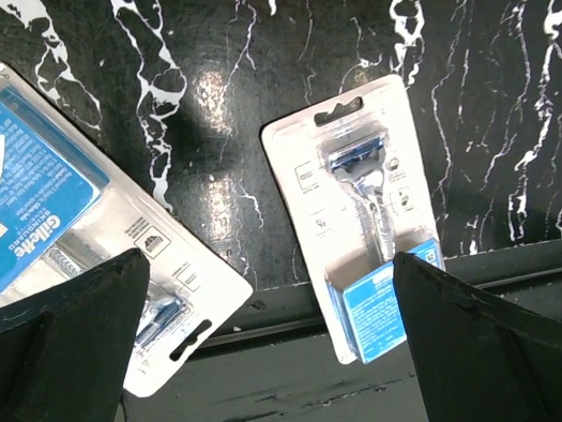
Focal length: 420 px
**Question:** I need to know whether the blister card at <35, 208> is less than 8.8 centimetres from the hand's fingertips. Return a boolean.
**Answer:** False

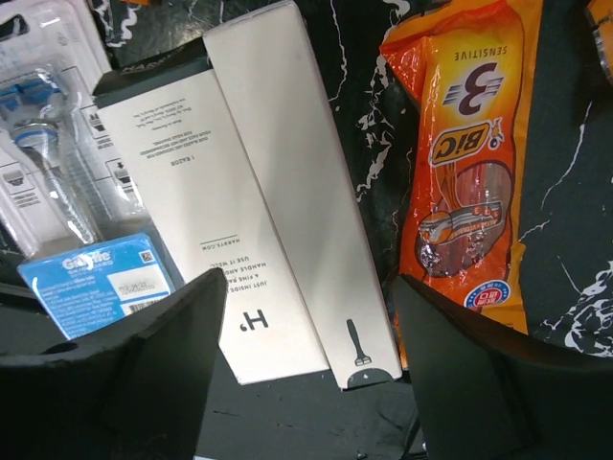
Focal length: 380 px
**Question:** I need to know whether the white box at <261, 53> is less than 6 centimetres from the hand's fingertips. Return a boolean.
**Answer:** False

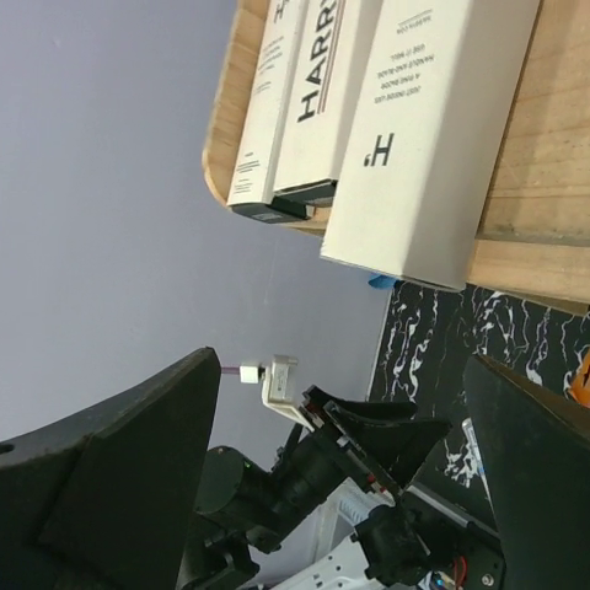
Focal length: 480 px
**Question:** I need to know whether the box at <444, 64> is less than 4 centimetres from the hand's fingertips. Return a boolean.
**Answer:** False

